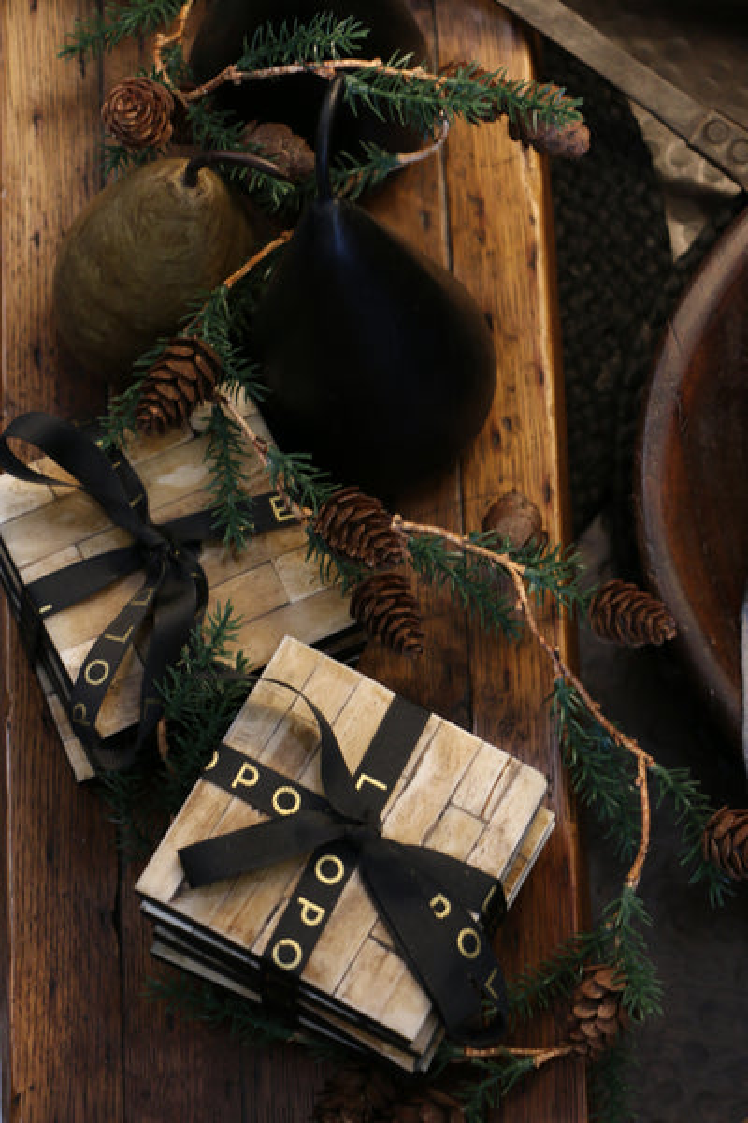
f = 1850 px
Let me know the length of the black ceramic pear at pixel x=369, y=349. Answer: ~128 mm
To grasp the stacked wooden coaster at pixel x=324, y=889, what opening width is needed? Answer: ~99 mm
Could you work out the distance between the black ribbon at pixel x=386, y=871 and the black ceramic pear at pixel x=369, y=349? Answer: ~160 mm
